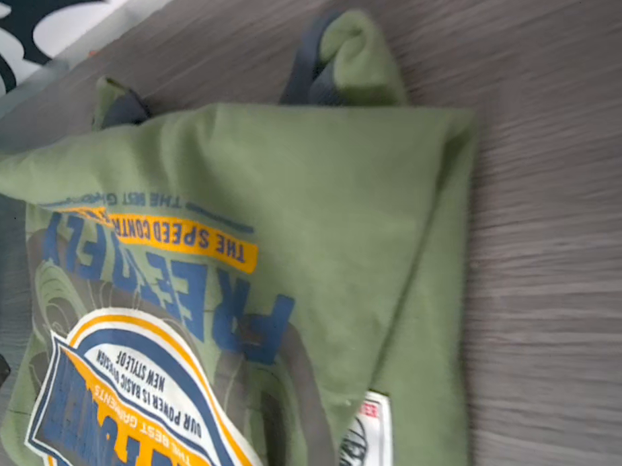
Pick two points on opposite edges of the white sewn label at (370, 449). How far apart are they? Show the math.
Real span ≈ 2.0 cm
Endpoints: (340, 445), (393, 453)
Span in pixels = √((393 − 340)² + (453 − 445)²) = 54 px
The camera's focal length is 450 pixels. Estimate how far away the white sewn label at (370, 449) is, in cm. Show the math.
Distance from the camera = focal length × real span / span in pixels = 450 × 2.0 / 54 = 16.7 cm
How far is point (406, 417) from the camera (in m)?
0.164
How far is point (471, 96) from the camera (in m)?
0.154
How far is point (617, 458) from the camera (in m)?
0.132
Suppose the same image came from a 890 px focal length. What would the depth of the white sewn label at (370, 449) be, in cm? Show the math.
Distance from the camera = focal length × real span / span in pixels = 890 × 2.0 / 54 = 33.0 cm
